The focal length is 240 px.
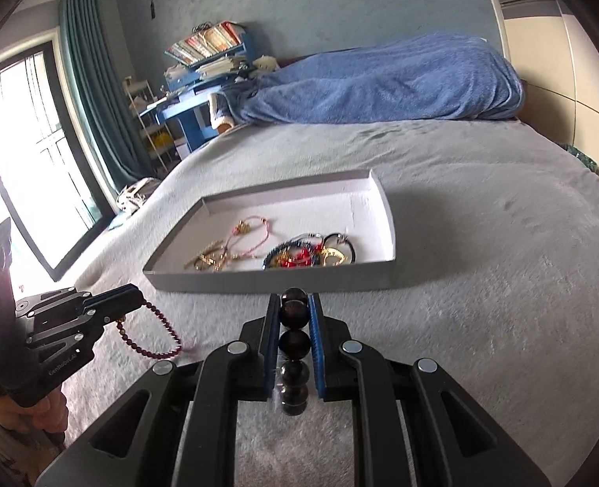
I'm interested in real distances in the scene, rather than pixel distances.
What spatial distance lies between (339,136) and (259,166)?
249mm

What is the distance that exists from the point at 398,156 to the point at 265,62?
4.701 ft

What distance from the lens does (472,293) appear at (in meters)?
0.18

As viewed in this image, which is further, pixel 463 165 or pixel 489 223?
pixel 463 165

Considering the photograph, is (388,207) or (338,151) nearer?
(388,207)

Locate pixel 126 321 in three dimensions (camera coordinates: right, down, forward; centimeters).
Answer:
(-22.2, 10.1, 24.3)

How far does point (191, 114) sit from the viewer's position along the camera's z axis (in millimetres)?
1677

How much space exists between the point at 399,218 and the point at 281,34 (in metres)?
1.76

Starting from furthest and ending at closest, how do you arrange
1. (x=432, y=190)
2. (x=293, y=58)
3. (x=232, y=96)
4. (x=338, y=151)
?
(x=293, y=58), (x=232, y=96), (x=338, y=151), (x=432, y=190)

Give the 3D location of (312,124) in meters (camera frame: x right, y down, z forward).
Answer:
(0.056, -0.473, 0.879)

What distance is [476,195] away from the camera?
0.946 ft

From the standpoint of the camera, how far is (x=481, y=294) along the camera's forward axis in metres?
0.17

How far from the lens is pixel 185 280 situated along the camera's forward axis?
24.4 centimetres

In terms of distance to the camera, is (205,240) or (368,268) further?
(205,240)

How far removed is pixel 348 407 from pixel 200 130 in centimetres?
217.0

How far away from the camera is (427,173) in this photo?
1.218 ft

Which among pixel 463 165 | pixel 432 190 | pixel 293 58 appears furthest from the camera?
pixel 293 58

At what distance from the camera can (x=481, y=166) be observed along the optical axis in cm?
35.8

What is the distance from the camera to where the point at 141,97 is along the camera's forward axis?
1.55 m

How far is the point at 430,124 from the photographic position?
2.043ft

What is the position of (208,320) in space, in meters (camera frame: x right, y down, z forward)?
(-0.092, 0.078, 0.225)

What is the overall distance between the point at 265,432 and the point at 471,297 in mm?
202

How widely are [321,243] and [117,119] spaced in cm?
216.3
